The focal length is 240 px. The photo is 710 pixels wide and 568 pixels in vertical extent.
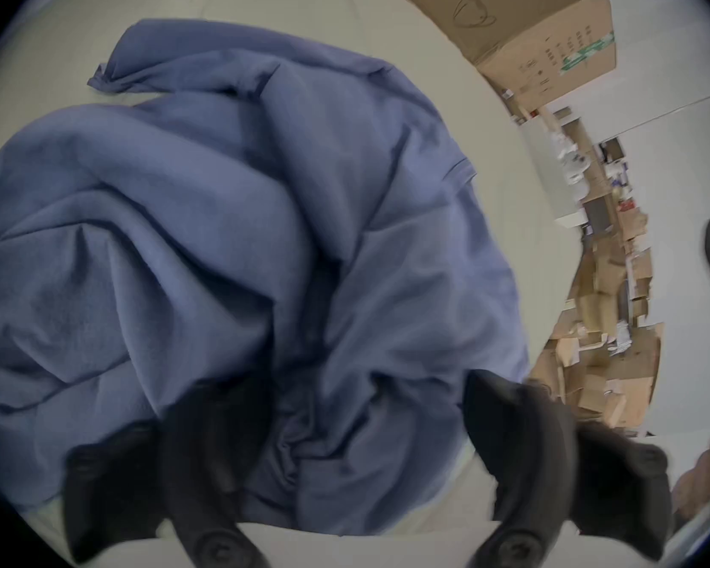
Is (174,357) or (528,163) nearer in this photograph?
(174,357)

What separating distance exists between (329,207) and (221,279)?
62 millimetres

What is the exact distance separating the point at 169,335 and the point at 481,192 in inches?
11.72

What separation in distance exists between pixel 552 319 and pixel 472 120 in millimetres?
353

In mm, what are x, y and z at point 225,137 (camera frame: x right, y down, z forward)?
(-75, -82, 109)

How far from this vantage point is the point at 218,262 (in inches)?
3.90

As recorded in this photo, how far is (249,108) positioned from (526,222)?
383mm

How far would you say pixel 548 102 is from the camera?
561 mm

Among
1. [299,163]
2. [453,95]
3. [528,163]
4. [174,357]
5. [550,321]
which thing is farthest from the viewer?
[528,163]

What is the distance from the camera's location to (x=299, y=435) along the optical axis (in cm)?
10.8

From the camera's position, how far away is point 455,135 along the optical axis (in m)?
0.232

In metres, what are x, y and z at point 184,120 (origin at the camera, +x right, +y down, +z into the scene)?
(-0.102, -0.093, 0.097)

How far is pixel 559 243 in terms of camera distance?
0.418m

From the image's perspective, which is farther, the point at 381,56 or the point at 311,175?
the point at 381,56

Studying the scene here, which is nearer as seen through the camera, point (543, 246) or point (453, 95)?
point (453, 95)

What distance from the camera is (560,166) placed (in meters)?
0.396

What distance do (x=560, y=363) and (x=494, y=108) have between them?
1.303 metres

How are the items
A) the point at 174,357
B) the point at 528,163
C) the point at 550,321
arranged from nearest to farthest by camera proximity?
the point at 174,357 < the point at 550,321 < the point at 528,163

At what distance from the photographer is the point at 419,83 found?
21.9 centimetres

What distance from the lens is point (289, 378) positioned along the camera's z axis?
11.4cm

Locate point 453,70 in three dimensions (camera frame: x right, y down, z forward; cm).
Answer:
(17.7, -39.0, 30.1)

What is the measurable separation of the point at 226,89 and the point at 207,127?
35 millimetres

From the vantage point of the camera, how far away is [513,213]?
0.913ft
